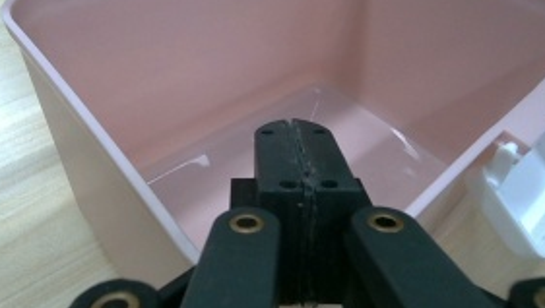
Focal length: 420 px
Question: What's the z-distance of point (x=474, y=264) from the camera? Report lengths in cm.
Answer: I'd say 24.5 cm.

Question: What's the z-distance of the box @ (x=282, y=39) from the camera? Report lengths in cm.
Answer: I'd say 28.1 cm.

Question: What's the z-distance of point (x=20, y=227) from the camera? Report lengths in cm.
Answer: I'd say 22.5 cm.

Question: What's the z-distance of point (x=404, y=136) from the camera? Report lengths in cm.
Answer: I'd say 30.0 cm.

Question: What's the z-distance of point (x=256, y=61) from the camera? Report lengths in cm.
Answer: I'd say 27.6 cm.

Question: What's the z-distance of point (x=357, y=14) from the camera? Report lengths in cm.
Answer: I'd say 29.0 cm.

